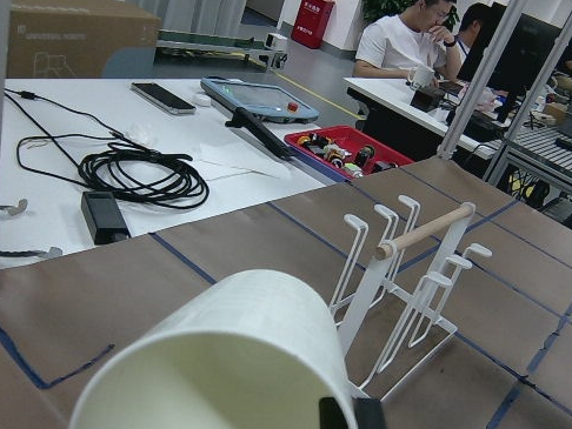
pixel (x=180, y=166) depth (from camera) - 1.08 meters
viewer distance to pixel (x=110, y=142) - 1.09 meters
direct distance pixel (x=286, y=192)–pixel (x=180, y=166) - 0.22 meters
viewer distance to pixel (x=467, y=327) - 0.77 meters
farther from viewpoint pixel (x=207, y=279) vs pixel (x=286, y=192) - Pixel (x=286, y=192)
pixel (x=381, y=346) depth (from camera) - 0.67 meters
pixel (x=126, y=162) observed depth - 1.05 meters
